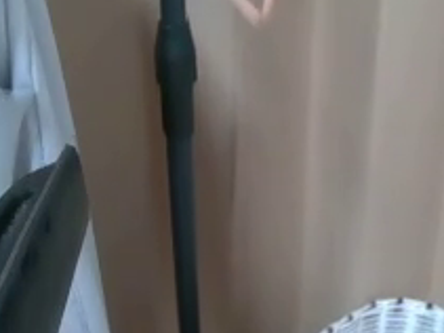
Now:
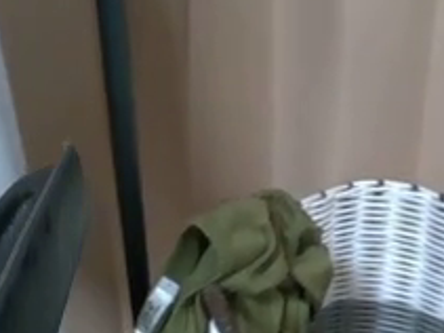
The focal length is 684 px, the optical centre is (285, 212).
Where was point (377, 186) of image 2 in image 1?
[397, 304]
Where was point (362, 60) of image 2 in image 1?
[387, 205]
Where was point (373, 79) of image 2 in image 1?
[396, 219]
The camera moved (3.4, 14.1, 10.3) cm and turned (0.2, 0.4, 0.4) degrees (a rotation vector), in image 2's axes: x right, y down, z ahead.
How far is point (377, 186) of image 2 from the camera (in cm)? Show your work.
In image 1: (397, 304)
Lens distortion: small
Corrected for the turn = (397, 304) rotated by (-0.2, -0.4, -0.4) degrees = (393, 306)
Parallax in y = 306 - 186 = 120 px
Pixels from centre = 306 - 212 = 94 px
Depth = (focal length · move down - pixels from centre · move ahead) / parallax = (684 · 14.1 - 94 · 10.3) / 120 = (9644.4 - 968.2) / 120 = 8676.2 / 120 = 72.3 cm
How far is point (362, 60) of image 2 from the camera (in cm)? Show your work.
In image 1: (387, 205)
Lens distortion: small
Corrected for the turn = (387, 205) rotated by (-0.2, -0.4, -0.4) degrees = (382, 207)
Parallax in y = 207 - 60 = 147 px
Pixels from centre = 207 - 212 = -5 px
Depth = (focal length · move down - pixels from centre · move ahead) / parallax = (684 · 14.1 - (-5) · 10.3) / 147 = (9644.4 - (-51.5)) / 147 = 9695.9 / 147 = 66.0 cm
